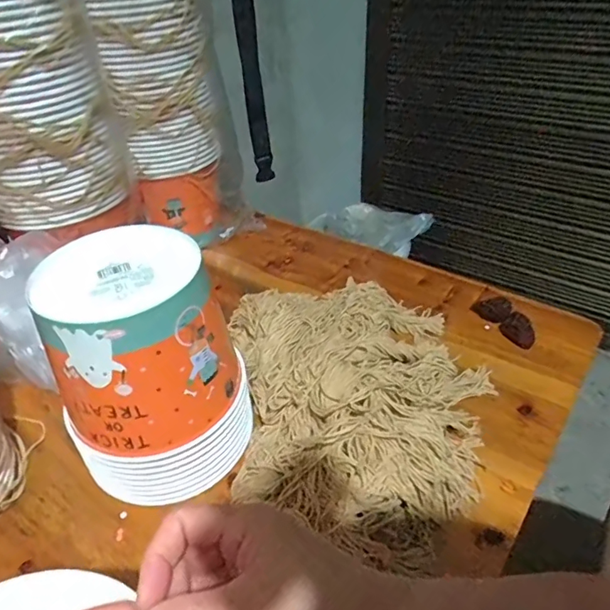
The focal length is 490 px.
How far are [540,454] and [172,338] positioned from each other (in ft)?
1.147

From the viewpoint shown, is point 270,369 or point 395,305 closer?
point 270,369

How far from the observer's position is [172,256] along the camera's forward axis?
0.394 metres

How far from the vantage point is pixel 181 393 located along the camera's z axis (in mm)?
380

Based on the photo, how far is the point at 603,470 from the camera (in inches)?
47.55

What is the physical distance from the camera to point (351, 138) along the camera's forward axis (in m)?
1.671

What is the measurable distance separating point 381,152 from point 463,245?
392 mm

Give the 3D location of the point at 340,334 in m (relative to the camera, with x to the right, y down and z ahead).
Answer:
(0.038, 0.031, 0.525)

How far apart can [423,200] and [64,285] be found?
1.355m

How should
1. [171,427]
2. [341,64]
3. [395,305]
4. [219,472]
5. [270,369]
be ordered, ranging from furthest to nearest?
[341,64]
[395,305]
[270,369]
[219,472]
[171,427]

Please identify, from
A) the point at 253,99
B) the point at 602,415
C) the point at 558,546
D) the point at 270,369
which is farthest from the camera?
the point at 602,415

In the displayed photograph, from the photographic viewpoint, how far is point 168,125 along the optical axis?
2.085 feet

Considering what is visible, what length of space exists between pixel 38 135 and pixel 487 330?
0.545 meters

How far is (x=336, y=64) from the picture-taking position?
5.004ft

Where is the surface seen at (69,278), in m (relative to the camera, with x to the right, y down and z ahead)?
(-0.184, -0.021, 0.380)

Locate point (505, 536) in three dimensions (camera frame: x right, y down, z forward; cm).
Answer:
(16.3, 18.9, 39.8)

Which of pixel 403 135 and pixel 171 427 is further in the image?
pixel 403 135

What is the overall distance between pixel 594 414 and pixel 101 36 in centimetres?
141.5

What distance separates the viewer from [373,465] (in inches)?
15.39

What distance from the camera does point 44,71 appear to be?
1.624 feet

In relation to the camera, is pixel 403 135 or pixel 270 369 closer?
pixel 270 369

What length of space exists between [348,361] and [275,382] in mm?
75

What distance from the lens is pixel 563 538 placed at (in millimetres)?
956
